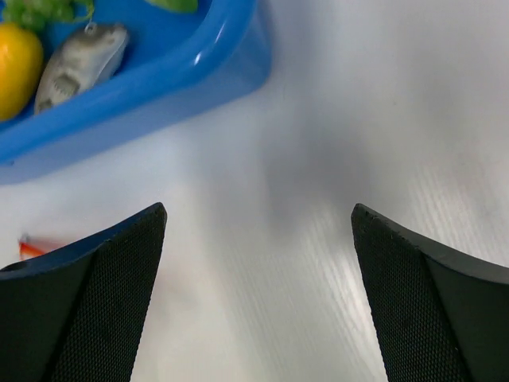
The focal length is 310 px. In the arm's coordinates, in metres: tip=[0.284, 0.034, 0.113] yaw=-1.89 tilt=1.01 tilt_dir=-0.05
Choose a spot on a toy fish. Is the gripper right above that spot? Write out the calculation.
Toy fish: pixel (87, 59)
Where the gripper would land: (303, 217)
Error right in the picture ≈ -0.175 m
Error up in the picture ≈ 0.140 m
Picture right, in the arm's axes = (cos(yaw), sin(yaw)) = (cos(-1.89), sin(-1.89)) = (-0.314, -0.949)
Picture up, in the arm's axes = (-sin(yaw), cos(yaw)) = (0.949, -0.314)
Move = error right × picture right + error up × picture up = -0.175 × (-0.314, -0.949) + 0.140 × (0.949, -0.314) = (0.188, 0.122) m
New position = tip + move = (0.284, 0.034) + (0.188, 0.122) = (0.472, 0.156) m
Distance to move = √(0.188² + 0.122²) = 0.224 m
Lined up (within 0.02 m)? 0.224 ≥ 0.02, so no
